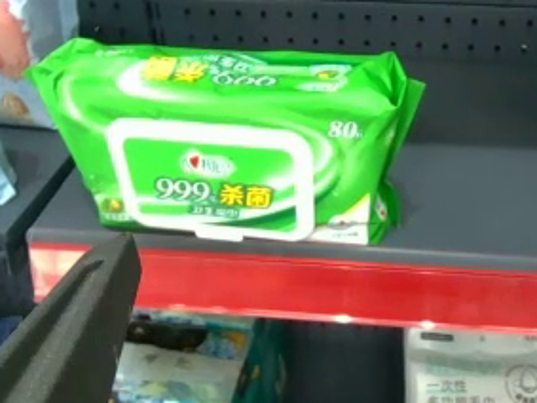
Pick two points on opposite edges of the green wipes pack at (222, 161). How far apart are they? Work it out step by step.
Physical span ≈ 10.4 cm
Endpoints: (219, 236), (227, 50)
Span in the image = √((227 − 219)² + (236 − 50)²) = 186 px
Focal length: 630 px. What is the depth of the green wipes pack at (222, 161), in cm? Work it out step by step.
Depth = focal length × physical span ÷ span in the image = 630 × 10.4 ÷ 186 = 35.2 cm
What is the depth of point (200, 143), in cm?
33.4
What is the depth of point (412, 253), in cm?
38.2
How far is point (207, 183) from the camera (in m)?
0.35
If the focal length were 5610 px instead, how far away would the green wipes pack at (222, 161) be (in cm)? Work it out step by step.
Depth = focal length × physical span ÷ span in the image = 5610 × 10.4 ÷ 186 = 313.7 cm
